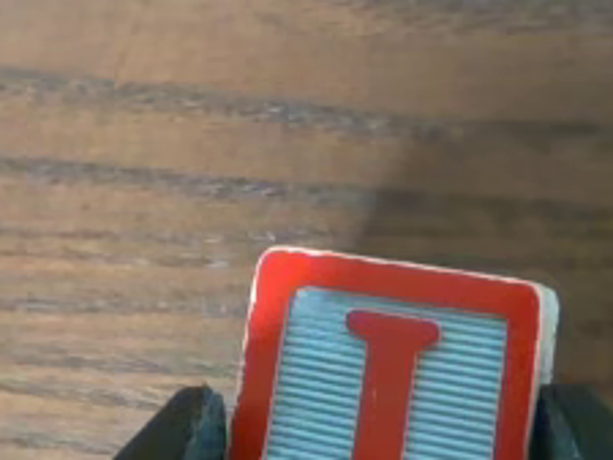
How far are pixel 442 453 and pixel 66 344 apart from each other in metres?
0.07

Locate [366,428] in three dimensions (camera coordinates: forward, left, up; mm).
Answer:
(89, -6, -19)

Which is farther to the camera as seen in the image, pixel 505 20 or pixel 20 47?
pixel 20 47

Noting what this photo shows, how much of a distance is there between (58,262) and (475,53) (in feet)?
0.23

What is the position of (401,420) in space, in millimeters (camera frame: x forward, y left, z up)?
(88, -9, -18)

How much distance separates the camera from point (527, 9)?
0.12 m

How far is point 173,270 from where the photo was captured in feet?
0.44

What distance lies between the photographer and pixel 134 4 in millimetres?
141

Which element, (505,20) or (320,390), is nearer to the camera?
(320,390)

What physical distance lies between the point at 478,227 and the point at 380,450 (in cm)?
4.2

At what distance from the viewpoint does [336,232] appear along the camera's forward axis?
12.6 cm

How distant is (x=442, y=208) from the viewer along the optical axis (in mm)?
122

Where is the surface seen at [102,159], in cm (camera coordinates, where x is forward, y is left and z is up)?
(13.9, 3.1, 1.1)

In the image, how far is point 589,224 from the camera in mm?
115

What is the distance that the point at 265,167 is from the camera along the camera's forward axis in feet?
0.43

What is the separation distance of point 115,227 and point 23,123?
25 mm

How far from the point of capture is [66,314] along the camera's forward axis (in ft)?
0.45

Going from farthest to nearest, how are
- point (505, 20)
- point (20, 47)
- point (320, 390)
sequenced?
point (20, 47) > point (505, 20) > point (320, 390)

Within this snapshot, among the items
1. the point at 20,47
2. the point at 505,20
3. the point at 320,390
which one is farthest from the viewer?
the point at 20,47

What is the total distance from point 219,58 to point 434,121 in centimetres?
3.5

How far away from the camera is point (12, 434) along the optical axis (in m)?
0.14

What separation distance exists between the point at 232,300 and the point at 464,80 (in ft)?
0.15
